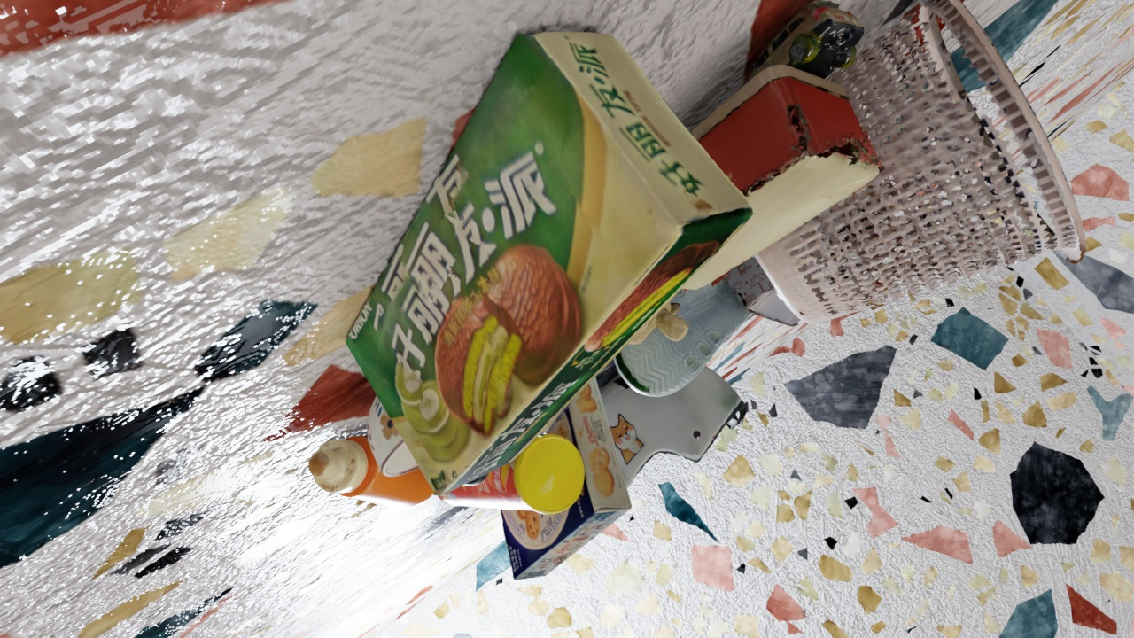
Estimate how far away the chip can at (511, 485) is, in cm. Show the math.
Edge pixels: (453, 505), (564, 437)
Physical span across the line of sight: about 13.1 cm
Span in the image = sqrt((564 - 453)^2 + (505 - 437)^2) = 130 px
Focal length: about 810 px
Distance from the camera = focal length * physical span / span in the image = 810 * 13.1 / 130 = 81.6 cm
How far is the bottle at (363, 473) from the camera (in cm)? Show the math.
Edge pixels: (308, 463), (432, 491)
Physical span across the line of sight: about 10.3 cm
Span in the image = sqrt((432 - 308)^2 + (491 - 463)^2) = 127 px
Distance from the camera = focal length * physical span / span in the image = 810 * 10.3 / 127 = 65.7 cm
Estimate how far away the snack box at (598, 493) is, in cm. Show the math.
Edge pixels: (595, 380), (516, 578)
Physical span across the line of sight: about 22.3 cm
Span in the image = sqrt((595 - 516)^2 + (578 - 380)^2) = 213 px
Distance from the camera = focal length * physical span / span in the image = 810 * 22.3 / 213 = 84.8 cm
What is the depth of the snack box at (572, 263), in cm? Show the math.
Edge pixels: (663, 99), (376, 395)
Physical span across the line of sight: about 21.1 cm
Span in the image = sqrt((663 - 376)^2 + (395 - 99)^2) = 412 px
Distance from the camera = focal length * physical span / span in the image = 810 * 21.1 / 412 = 41.5 cm
